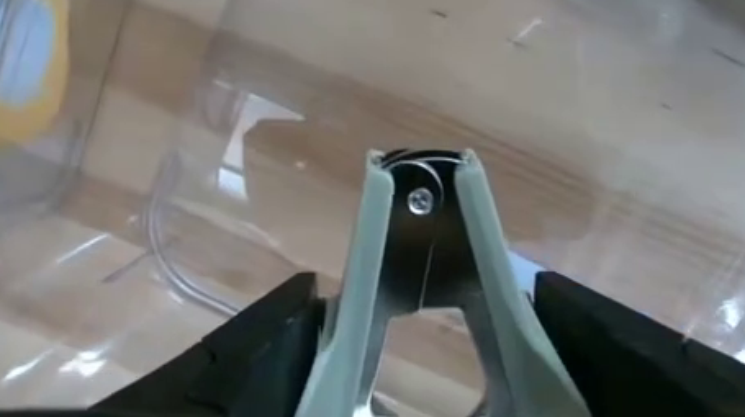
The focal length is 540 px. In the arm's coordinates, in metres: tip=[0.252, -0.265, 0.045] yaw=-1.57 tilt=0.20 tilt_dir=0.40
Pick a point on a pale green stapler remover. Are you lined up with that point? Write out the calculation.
Pale green stapler remover: pixel (421, 300)
Spot straight below the gripper: (432, 294)
Offset right in the image ~ -0.002 m
Offset up in the image ~ 0.003 m
Image right, in the arm's axes = (cos(yaw), sin(yaw)) = (cos(-1.57), sin(-1.57)) = (0.001, -1.000)
Image up, in the arm's axes = (-sin(yaw), cos(yaw)) = (1.000, 0.001)
Move = offset right * image right + offset up * image up = -0.002 * (0.001, -1.000) + 0.003 * (1.000, 0.001) = (0.003, 0.002) m
Target = tip + move = (0.252, -0.265) + (0.003, 0.002) = (0.255, -0.263) m
Length of the move = sqrt(0.003**2 + 0.002**2) = 0.004 m
Lined up (within 0.02 m)? 0.004 < 0.02, so yes
